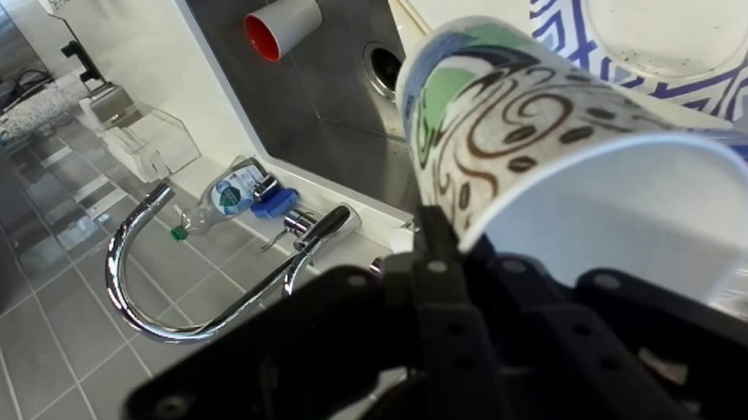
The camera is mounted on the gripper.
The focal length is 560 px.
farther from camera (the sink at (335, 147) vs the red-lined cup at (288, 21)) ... The sink.
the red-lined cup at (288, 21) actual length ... 13.5 cm.
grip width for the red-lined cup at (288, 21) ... 8.3 cm.
